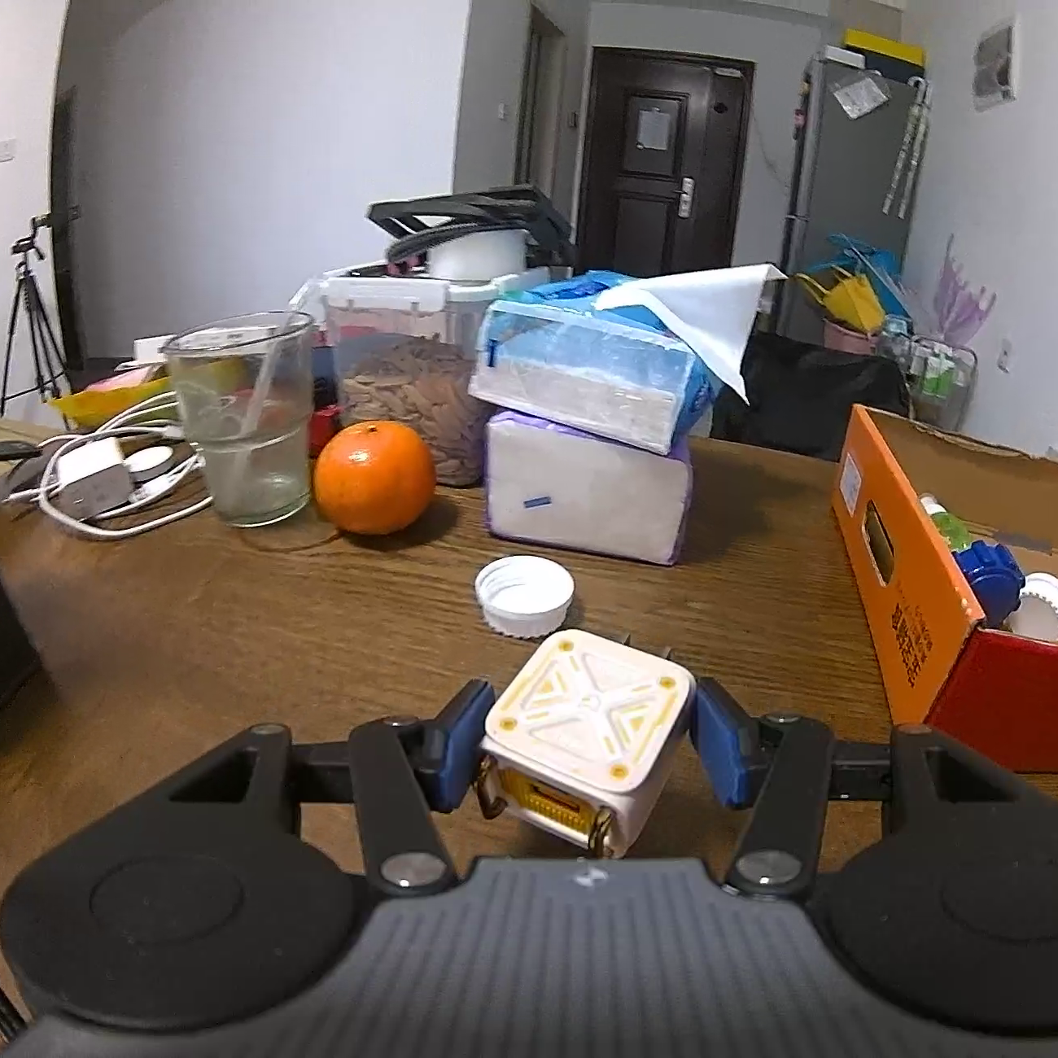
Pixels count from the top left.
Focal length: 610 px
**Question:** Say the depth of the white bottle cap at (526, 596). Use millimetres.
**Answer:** Approximately 257 millimetres

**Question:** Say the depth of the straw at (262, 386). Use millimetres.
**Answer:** Approximately 275 millimetres

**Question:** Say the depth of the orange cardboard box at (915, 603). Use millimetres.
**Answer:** Approximately 221 millimetres

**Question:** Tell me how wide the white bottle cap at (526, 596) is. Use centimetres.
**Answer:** Approximately 4.2 centimetres

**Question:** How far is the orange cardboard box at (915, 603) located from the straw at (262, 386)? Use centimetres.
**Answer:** Approximately 32.4 centimetres

